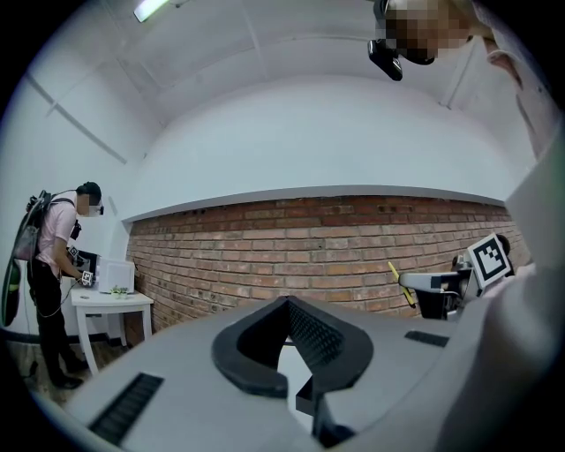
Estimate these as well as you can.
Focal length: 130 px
Find which of the surface at column 171, row 157 and the surface at column 359, row 186 lies farther from the camera. the surface at column 171, row 157
Taking depth into account, what's the distance between the surface at column 192, row 177 and the surface at column 165, row 212 (cm)? Roughly is fine. about 38cm
Depth estimate for the surface at column 184, row 229, please. (Unit: cm) Roughly is fine. about 81cm
I need to know if the surface at column 165, row 212 is closer than 30cm to the camera. nope
How much distance separates the camera from the surface at column 192, row 177 (cm)? Roughly is fine. about 75cm
